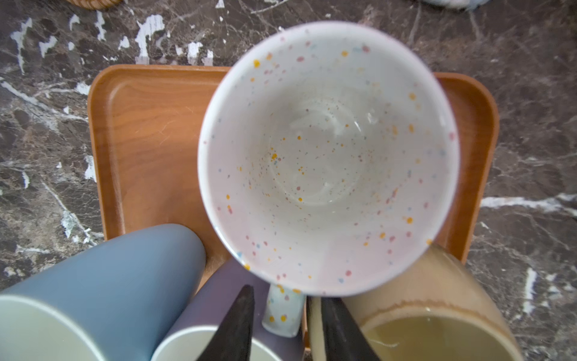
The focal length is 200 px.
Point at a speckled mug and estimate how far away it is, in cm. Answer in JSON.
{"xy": [329, 142], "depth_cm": 14.9}
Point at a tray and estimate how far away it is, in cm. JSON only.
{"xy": [147, 102], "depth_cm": 17.1}
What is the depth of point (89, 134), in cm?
18.7
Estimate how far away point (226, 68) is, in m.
0.146
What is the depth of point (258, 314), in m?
0.109
